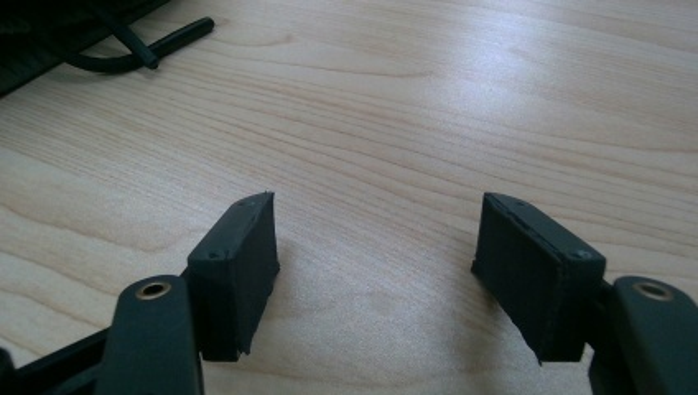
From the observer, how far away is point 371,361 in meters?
0.095

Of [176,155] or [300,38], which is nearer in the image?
[176,155]

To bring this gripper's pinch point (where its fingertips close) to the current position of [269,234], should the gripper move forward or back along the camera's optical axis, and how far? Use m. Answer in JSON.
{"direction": "back", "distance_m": 0.028}

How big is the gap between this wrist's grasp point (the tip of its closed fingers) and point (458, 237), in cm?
2.7

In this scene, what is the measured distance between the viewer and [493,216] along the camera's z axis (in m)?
0.085

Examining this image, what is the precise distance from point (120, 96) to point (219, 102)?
0.042m

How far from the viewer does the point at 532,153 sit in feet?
0.430

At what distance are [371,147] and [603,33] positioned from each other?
13.0 cm

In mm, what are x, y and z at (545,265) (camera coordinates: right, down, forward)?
(37, 13, 67)

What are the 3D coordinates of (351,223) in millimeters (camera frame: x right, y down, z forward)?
(1, 8, 117)

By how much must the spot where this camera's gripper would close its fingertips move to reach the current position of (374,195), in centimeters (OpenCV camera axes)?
(0.0, -0.7, 1.0)

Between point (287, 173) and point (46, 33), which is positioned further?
point (46, 33)

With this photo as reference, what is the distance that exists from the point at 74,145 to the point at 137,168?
1.15 inches

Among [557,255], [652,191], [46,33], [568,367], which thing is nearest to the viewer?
[557,255]

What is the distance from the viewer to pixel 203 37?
16.6cm

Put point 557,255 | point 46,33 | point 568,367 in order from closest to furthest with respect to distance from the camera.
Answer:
1. point 557,255
2. point 568,367
3. point 46,33

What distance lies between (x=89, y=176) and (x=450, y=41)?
0.157m

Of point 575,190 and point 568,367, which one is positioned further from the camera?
point 575,190

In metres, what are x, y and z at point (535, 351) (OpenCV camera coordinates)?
(0.038, 0.031, 0.071)

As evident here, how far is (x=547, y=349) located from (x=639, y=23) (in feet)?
0.598

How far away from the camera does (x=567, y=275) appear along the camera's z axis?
2.50 inches

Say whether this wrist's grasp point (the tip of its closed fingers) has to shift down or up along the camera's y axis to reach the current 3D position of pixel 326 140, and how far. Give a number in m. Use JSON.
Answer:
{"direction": "up", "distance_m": 0.028}

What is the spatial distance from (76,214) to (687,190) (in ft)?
0.682

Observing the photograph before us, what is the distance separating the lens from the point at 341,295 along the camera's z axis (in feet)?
0.342

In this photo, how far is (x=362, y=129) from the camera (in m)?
0.137

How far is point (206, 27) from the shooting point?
0.540 feet

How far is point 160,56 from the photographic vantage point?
0.517 ft
